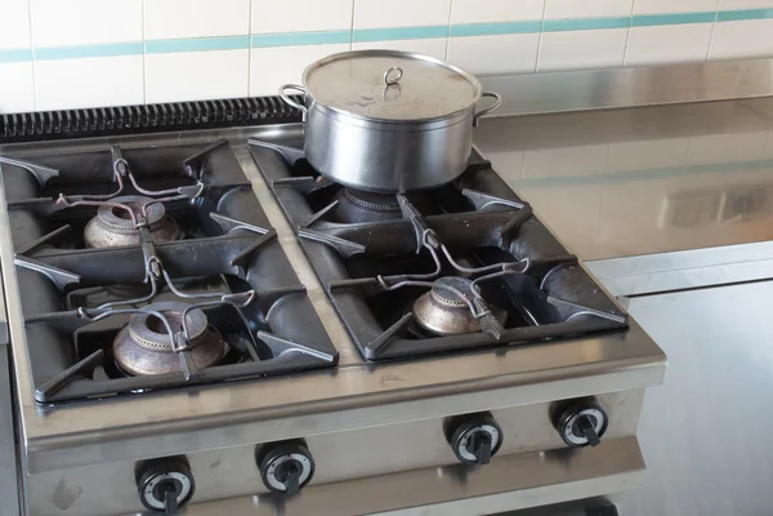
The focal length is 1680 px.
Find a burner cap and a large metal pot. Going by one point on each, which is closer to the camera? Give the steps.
Burner cap: pixel (157, 341), depth ≈ 220.8 cm
Large metal pot: pixel (388, 118), depth ≈ 246.8 cm
Depths: 220.8 < 246.8
Closer to the camera: burner cap
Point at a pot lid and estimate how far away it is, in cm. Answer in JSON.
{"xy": [391, 85], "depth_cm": 258.9}
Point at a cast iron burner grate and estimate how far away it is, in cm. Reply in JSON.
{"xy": [441, 254], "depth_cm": 246.1}
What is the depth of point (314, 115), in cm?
254.7
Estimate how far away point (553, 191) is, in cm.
281.2
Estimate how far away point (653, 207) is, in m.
2.784
